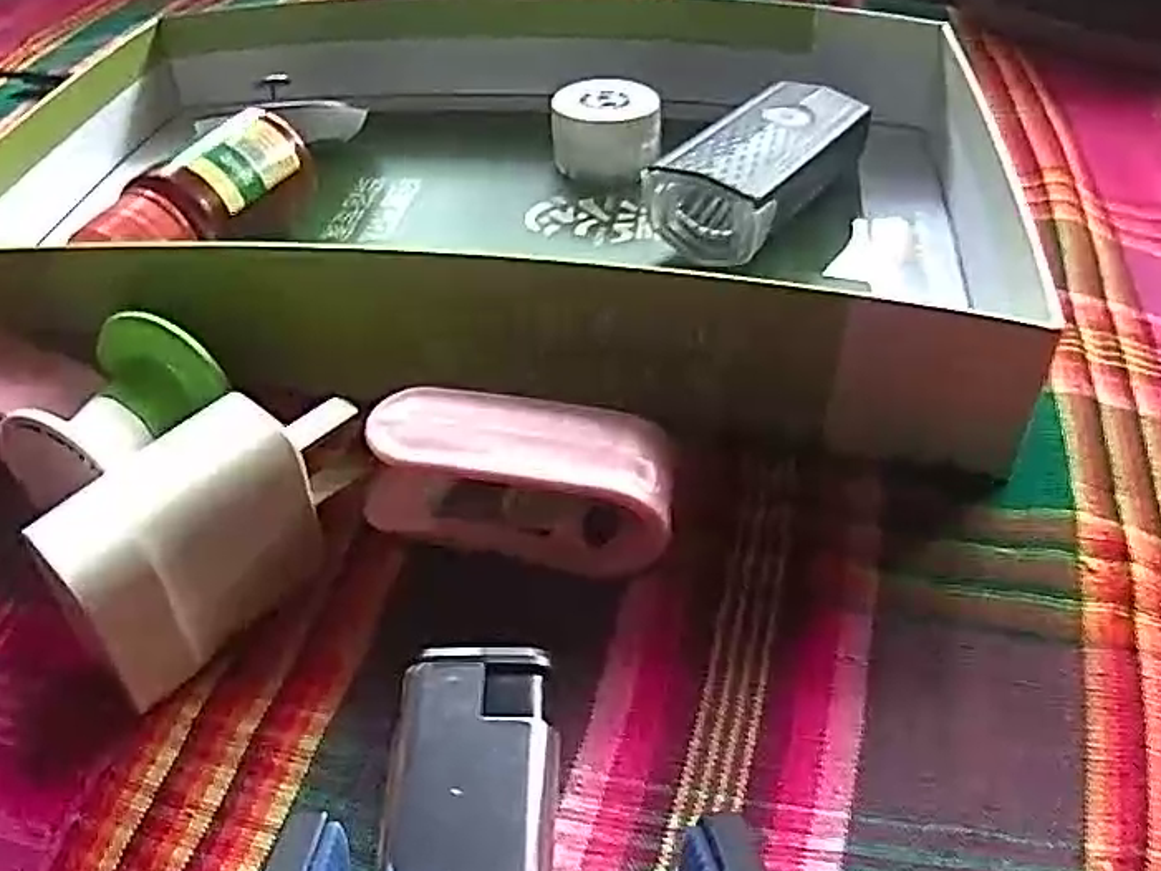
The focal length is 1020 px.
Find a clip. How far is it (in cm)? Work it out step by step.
Pixel: (520, 482)
Endpoints: (373, 458), (672, 507)
Apparent size = √((672 − 373)² + (507 − 458)²) = 303 px
Actual size ≈ 4.5 cm
Distance from the camera = focal length × actual size / apparent size = 1020 × 4.5 / 303 = 15.1 cm
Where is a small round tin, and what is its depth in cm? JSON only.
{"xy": [606, 126], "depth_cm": 22.6}
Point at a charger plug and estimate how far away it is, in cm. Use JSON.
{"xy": [181, 545], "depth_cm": 13.6}
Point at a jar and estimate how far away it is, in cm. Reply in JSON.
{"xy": [206, 181], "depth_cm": 20.0}
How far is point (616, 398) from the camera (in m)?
0.18
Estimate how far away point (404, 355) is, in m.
0.18
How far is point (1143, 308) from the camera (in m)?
0.20
